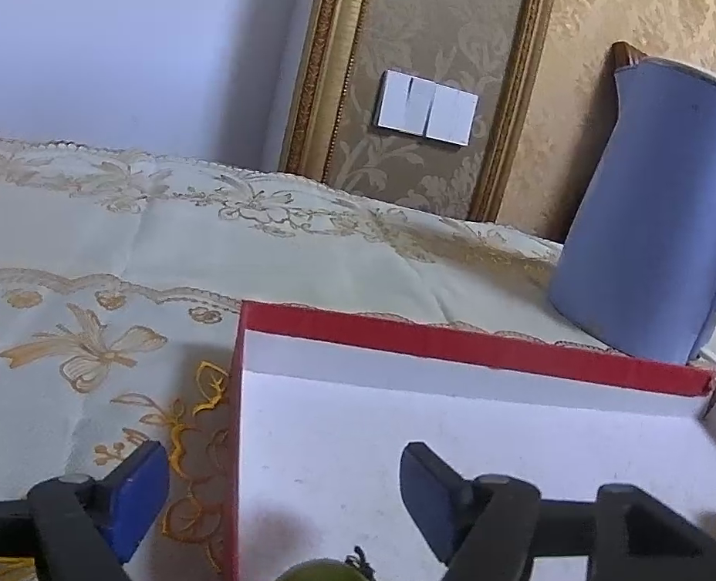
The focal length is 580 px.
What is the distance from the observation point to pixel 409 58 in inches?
32.88

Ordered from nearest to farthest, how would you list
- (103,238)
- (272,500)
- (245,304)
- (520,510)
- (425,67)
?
(520,510)
(272,500)
(245,304)
(103,238)
(425,67)

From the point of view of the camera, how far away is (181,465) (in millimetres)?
189

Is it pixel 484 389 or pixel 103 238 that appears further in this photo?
pixel 103 238

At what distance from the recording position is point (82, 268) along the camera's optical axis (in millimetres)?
305

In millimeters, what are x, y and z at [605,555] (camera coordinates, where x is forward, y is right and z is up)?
(74, 38, -39)

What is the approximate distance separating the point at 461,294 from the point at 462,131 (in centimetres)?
56.8

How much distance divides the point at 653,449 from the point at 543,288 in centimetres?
23.5

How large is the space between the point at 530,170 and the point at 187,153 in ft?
2.10

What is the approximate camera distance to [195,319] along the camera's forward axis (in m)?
0.29

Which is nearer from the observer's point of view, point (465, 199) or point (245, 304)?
point (245, 304)

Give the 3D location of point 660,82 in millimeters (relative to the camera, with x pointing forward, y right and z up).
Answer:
(382, 239, 161)

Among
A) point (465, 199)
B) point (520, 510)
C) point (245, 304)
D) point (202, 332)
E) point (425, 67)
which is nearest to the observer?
point (520, 510)

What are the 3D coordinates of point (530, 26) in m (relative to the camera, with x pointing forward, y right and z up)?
(0.875, 0.303, 0.446)

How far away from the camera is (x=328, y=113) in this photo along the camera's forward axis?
811mm

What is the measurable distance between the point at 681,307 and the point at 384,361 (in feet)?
0.91

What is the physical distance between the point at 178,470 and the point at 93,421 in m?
0.04

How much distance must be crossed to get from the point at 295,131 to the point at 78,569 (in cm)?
79.5

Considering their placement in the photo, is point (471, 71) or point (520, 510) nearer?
point (520, 510)

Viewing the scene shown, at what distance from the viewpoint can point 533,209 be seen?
111.4 cm

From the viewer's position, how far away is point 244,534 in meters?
0.17

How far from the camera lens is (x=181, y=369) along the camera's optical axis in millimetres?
244

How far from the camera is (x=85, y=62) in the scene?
0.73 m
